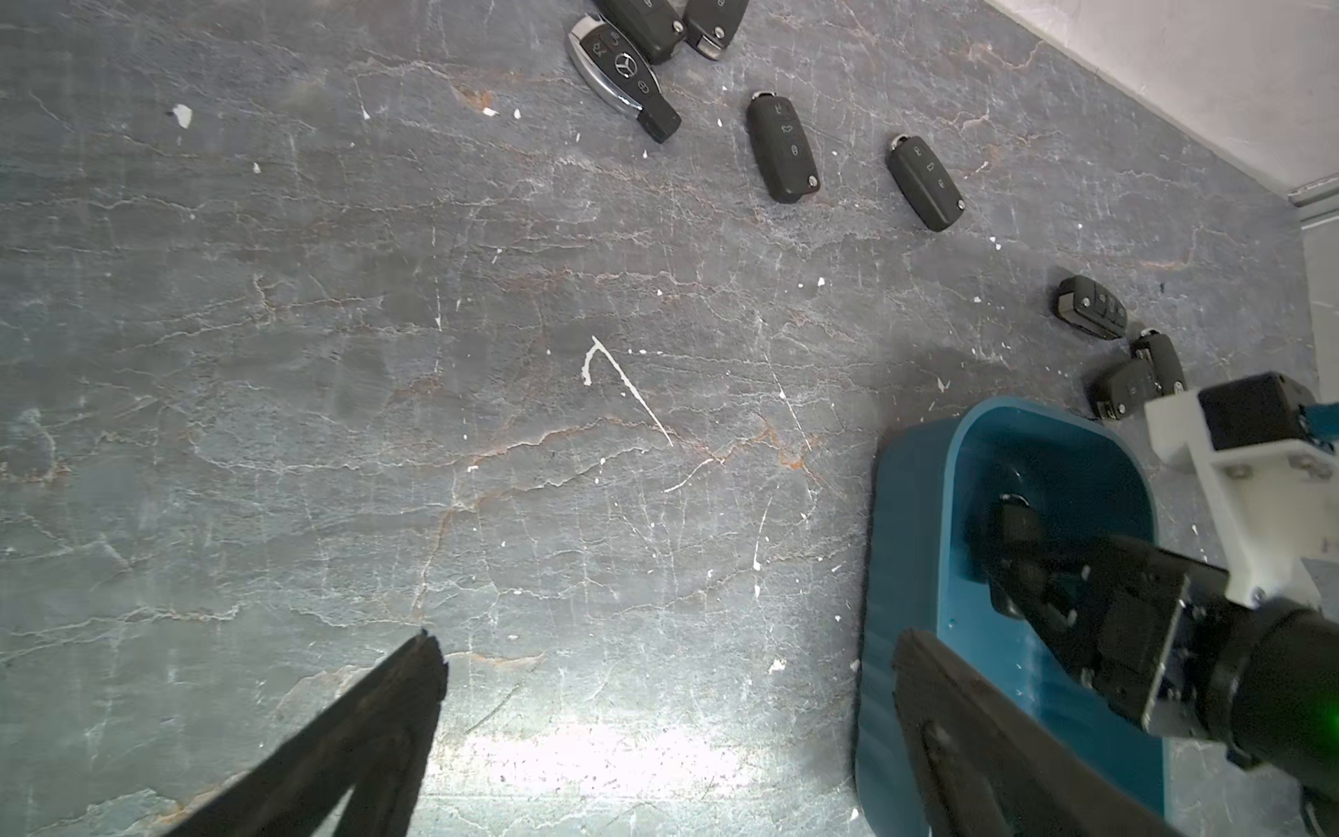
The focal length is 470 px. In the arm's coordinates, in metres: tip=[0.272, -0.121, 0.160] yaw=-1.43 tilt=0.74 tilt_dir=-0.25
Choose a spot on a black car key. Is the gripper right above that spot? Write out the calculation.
Black car key: pixel (783, 155)
Spot straight below the gripper: (571, 571)
Gap right in the image ≈ 0.116 m
Gap up in the image ≈ 0.227 m
Image right, in the arm's axes = (cos(yaw), sin(yaw)) = (cos(-1.43), sin(-1.43)) = (0.140, -0.990)
Image up, in the arm's axes = (-sin(yaw), cos(yaw)) = (0.990, 0.140)
Move = gap right × image right + gap up × image up = 0.116 × (0.140, -0.990) + 0.227 × (0.990, 0.140) = (0.241, -0.083) m
New position = tip + move = (0.272, -0.121) + (0.241, -0.083) = (0.513, -0.204) m
Length of the move = √(0.241² + (-0.083)²) = 0.255 m
Lined up (within 0.02 m)? 0.255 ≥ 0.02, so no
